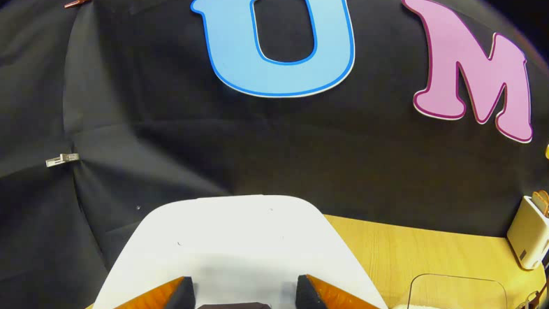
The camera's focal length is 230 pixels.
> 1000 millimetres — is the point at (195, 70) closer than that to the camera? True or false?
true
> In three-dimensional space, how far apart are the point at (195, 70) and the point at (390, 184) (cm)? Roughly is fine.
51
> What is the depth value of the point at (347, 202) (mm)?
522
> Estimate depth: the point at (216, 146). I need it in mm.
541
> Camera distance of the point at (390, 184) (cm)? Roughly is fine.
46
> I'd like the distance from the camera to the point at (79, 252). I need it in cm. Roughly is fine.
44
